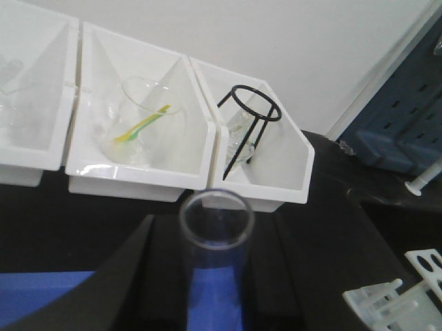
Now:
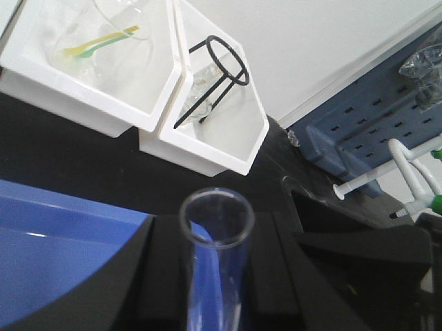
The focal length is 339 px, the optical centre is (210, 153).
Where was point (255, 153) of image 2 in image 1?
[308, 179]
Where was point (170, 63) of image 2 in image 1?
[205, 125]
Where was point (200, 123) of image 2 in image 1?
[248, 163]
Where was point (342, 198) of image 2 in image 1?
[419, 194]
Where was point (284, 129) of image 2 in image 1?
[334, 141]
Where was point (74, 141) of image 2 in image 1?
[141, 216]
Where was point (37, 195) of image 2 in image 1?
hidden
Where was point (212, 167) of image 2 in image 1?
[269, 204]
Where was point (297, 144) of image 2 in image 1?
[352, 152]
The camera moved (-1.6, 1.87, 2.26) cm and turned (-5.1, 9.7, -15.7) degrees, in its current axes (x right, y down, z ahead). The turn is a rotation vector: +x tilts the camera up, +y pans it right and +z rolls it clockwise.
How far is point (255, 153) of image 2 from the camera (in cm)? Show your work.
Match in image 1: (308, 179)
Lens distortion: small
With the camera's turn undone = (308, 179) rotated by (5.1, -9.7, 15.7) degrees = (242, 166)
Shift in x = 242 − 255 = -13 px
Pixels from centre = 242 − 210 = 32 px
Depth = (focal length × move right − pixels from centre × move ahead) ÷ shift = (339 × (-1.6) − 32 × 2.26) ÷ (-13) = (-542.4 − 72.32) ÷ (-13) = -614.72 ÷ (-13) = 47.3 cm
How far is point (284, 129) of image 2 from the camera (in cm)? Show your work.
Match in image 1: (334, 141)
Lens distortion: small
With the camera's turn undone = (334, 141) rotated by (5.1, -9.7, 15.7) degrees = (276, 137)
Shift in x = 276 − 284 = -8 px, too small to triangulate
Estimated depth ≈ 83.7 cm
